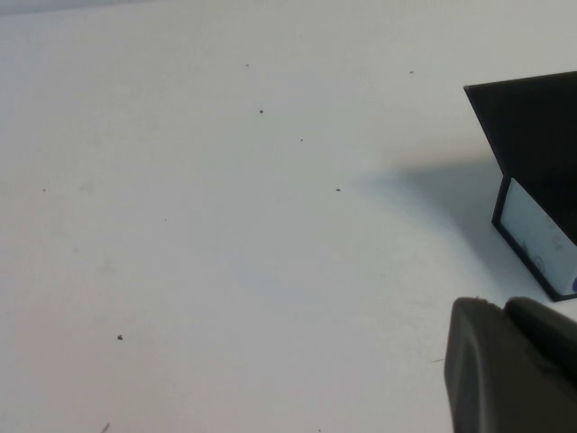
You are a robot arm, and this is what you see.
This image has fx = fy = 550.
lens-to-spot at pixel (419, 275) distance:
0.284 meters
shallower of the spot at pixel (296, 70) and the spot at pixel (546, 260):
the spot at pixel (546, 260)
depth offset the spot at pixel (53, 32) relative to the spot at pixel (223, 332):
0.262 meters
camera proximity the spot at pixel (379, 98) vs the spot at pixel (276, 298):
the spot at pixel (276, 298)
the spot at pixel (419, 275) to the spot at pixel (546, 260) straight line:
0.060 meters
the spot at pixel (223, 332) distance from the spot at pixel (296, 70):
0.264 meters
